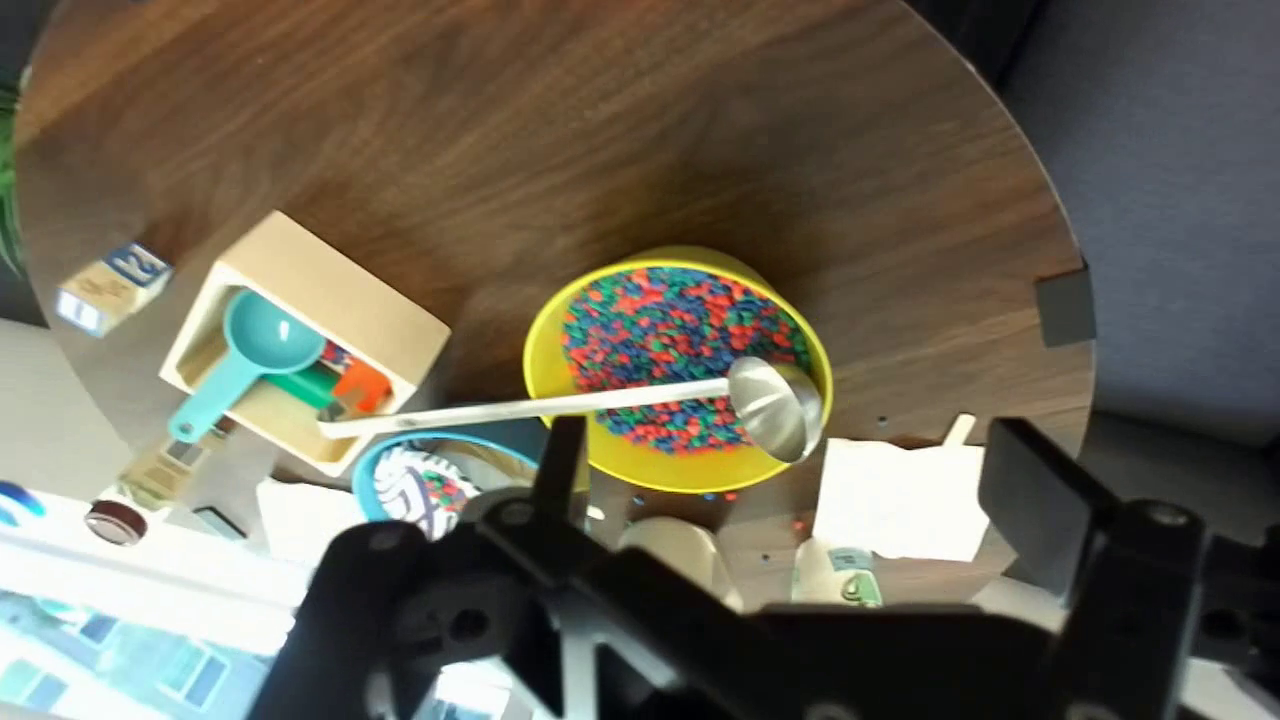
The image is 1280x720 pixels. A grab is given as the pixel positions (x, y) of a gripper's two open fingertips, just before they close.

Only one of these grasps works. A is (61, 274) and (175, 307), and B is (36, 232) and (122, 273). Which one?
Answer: A

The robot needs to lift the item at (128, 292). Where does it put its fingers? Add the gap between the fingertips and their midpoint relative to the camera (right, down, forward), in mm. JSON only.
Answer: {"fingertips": [[76, 266], [158, 308]], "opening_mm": 53, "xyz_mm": [-347, -49, 482]}

